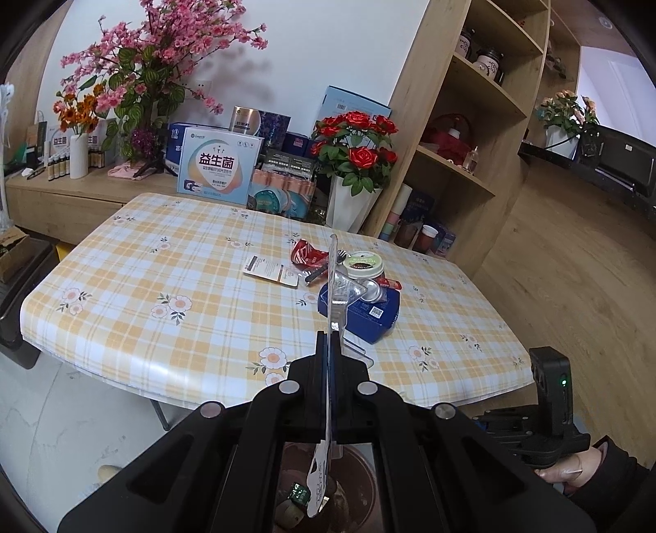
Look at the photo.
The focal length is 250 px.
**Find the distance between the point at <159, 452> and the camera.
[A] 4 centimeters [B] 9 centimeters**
A

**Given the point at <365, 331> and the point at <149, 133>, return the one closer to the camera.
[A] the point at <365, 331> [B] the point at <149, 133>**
A

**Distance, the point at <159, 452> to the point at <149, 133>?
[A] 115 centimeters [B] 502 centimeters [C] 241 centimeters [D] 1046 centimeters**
A

